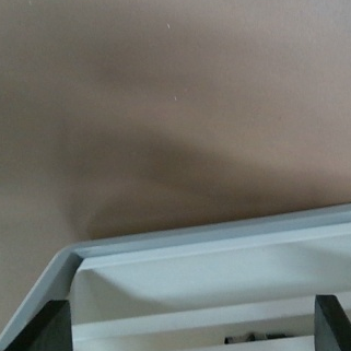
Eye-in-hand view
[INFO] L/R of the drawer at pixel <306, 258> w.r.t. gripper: Right.
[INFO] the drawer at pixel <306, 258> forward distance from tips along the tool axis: 116 mm.
